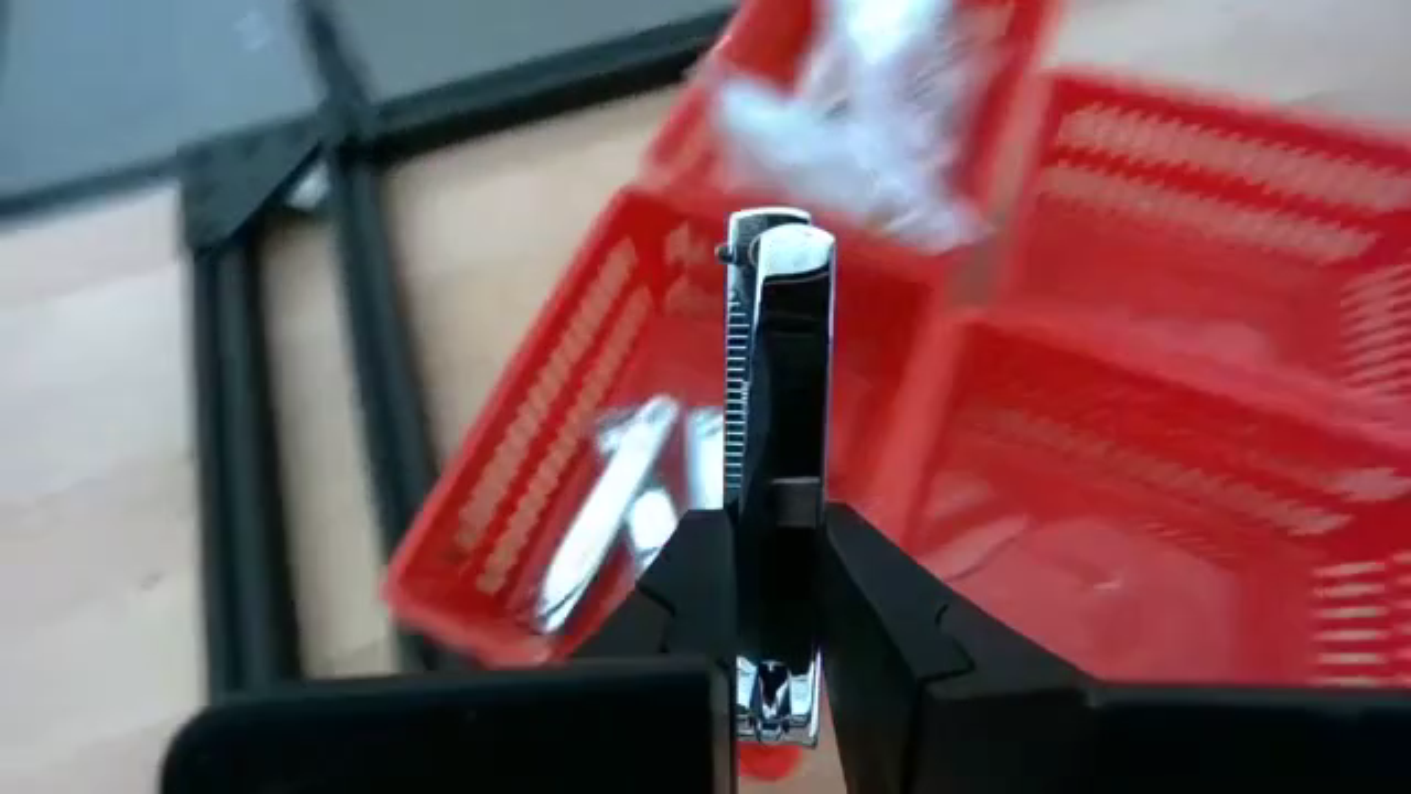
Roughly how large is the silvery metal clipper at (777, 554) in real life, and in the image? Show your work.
Actual size ≈ 6.8 cm
Endpoints: (777, 208), (777, 742)
Size in pixels = 742 - 208 = 534 px
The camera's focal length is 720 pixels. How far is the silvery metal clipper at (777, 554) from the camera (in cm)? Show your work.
Depth = focal length * actual size / size in pixels = 720 * 6.8 / 534 = 9.2 cm
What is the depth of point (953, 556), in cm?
23.7
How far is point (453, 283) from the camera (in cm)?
29.5
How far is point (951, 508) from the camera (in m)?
0.244
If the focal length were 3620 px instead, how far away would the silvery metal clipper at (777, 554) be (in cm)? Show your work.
Depth = focal length * actual size / size in pixels = 3620 * 6.8 / 534 = 46.1 cm
